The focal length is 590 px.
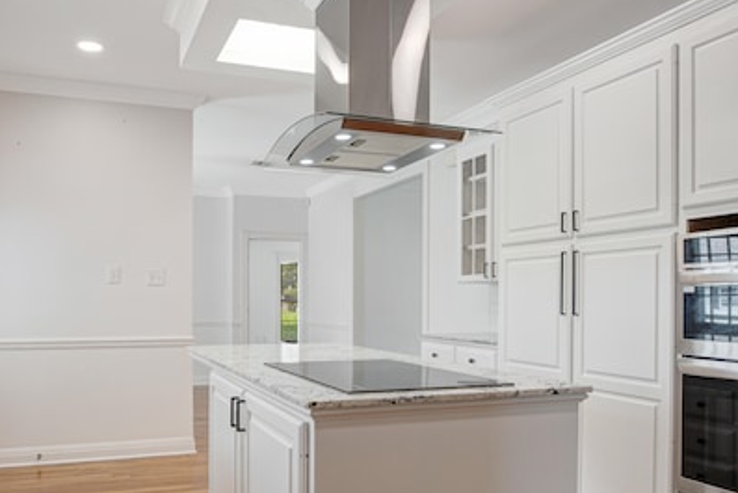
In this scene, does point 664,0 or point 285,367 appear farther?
point 664,0

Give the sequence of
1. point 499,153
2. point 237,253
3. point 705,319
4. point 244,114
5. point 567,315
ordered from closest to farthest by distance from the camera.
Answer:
point 705,319 < point 567,315 < point 499,153 < point 244,114 < point 237,253

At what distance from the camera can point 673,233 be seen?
2.66 m

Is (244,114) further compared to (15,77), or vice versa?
(244,114)

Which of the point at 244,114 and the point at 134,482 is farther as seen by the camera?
the point at 244,114

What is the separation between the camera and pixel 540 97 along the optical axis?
3355mm

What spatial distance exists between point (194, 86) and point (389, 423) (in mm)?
3170

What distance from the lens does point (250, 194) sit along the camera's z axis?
753 centimetres

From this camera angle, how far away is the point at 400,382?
5.63 ft

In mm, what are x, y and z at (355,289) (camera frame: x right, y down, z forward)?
(-166, 483, 6517)

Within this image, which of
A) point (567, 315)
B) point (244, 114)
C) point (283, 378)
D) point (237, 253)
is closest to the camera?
point (283, 378)

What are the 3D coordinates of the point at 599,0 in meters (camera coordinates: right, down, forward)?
(1.00, -1.07, 2.87)

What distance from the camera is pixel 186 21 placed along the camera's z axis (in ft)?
9.50

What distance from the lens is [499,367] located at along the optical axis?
11.3 ft

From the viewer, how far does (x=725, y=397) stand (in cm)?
243

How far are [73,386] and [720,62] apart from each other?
3.93m

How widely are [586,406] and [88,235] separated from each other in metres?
3.23

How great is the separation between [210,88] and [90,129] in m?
0.88

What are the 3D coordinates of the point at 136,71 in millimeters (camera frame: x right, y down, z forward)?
(-1498, -1115, 3732)

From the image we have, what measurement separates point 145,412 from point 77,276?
106cm

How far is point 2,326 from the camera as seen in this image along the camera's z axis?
3604 millimetres

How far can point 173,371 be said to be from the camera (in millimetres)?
4044

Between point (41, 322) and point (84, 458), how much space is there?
3.18 ft
